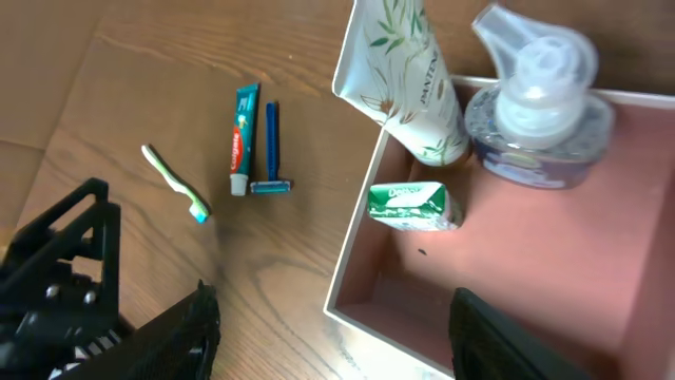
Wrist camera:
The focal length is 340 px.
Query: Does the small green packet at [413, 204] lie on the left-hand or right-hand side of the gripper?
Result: Relative to my fingers, the small green packet at [413, 204] is on my right.
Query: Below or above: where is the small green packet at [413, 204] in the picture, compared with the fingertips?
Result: The small green packet at [413, 204] appears above the fingertips in the picture.
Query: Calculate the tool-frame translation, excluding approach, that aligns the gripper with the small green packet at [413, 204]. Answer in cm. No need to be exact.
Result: To line the gripper up with the small green packet at [413, 204] in its own frame, it should move 5 centimeters right and 4 centimeters down.
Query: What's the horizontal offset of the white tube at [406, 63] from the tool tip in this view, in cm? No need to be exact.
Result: In the left-right direction, the white tube at [406, 63] is displaced from the claw by 4 centimeters right.
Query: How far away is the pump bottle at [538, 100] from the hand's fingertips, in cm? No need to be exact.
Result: From the fingertips, the distance to the pump bottle at [538, 100] comes to 14 centimeters.
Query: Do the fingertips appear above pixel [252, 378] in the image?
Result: Yes.
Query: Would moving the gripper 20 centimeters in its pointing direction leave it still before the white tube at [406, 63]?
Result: No.
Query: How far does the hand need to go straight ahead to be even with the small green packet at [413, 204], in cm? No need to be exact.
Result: The fingertips would draw even with the small green packet at [413, 204] after a forward move of 14 centimeters.
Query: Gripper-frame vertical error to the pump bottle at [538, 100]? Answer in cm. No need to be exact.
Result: The up/down move of the end effector in its own frame that lines it up with the pump bottle at [538, 100] is 4 centimeters up.
